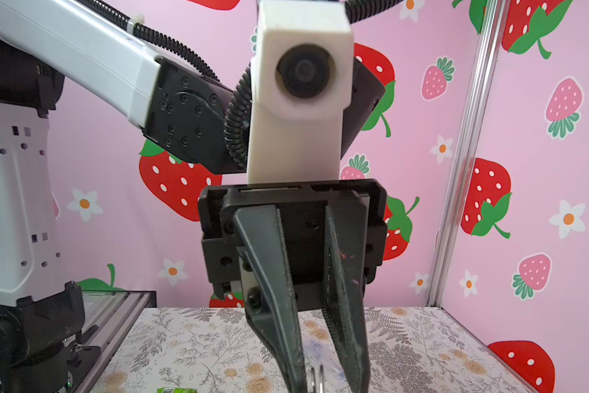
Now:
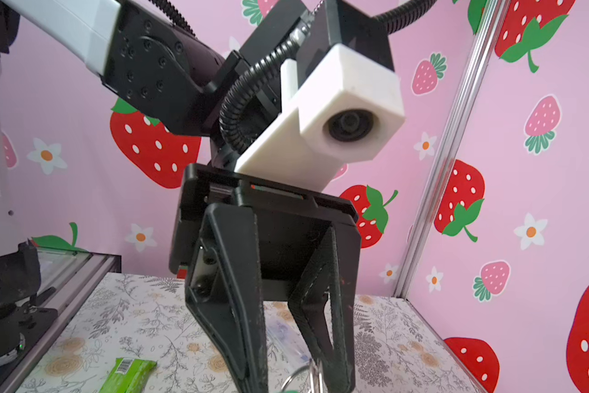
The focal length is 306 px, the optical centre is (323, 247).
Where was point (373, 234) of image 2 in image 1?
[399, 243]
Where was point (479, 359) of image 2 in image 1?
[530, 362]
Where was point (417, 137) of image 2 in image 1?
[433, 142]
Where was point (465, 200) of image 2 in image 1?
[491, 196]
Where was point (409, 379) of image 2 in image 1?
[456, 389]
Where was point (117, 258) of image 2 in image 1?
[152, 293]
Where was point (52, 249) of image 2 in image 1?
[93, 291]
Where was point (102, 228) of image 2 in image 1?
[137, 266]
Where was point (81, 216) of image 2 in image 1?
[117, 256]
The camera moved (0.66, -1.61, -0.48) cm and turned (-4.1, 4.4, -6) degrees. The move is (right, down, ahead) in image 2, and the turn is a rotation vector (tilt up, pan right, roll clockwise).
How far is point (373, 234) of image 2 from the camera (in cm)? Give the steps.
Same point in image 1: (399, 243)
Lens distortion: small
Corrected for the turn = (399, 243) rotated by (4.1, -4.4, 6) degrees = (376, 228)
Disparity in y = 228 - 234 = -6 px, too small to triangulate
Depth ~ 83.4 cm
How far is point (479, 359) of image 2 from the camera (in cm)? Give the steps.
Same point in image 1: (530, 362)
Lens distortion: small, but non-square pixels can throw off triangulation
Depth ~ 63.4 cm
